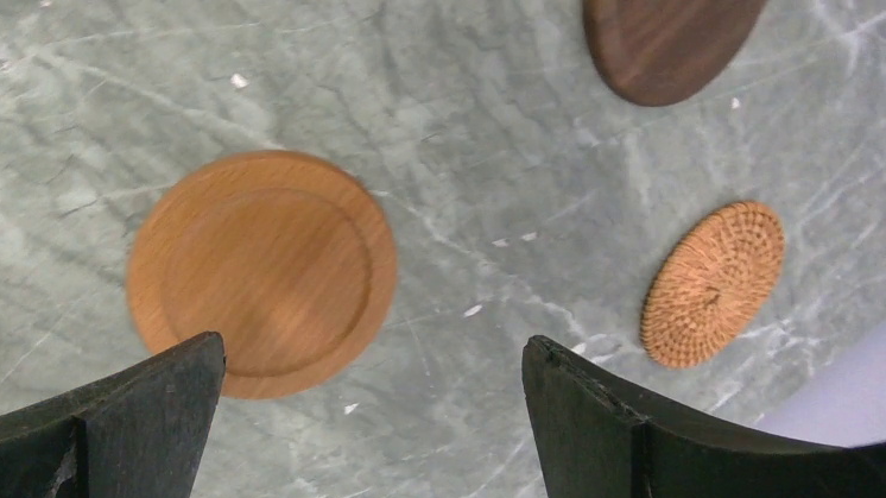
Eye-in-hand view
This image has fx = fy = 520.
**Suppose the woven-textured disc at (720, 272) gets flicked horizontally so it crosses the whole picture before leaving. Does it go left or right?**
left

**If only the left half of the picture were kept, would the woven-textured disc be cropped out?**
yes

